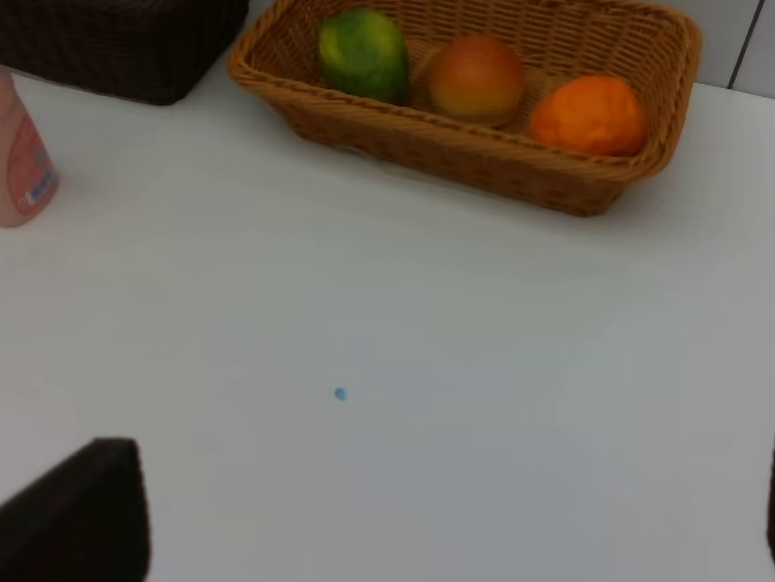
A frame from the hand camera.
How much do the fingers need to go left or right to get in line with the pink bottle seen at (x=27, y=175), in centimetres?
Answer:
23.1 cm left, more or less.
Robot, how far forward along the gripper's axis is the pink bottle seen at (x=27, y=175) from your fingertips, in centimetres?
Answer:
Approx. 37.8 cm.
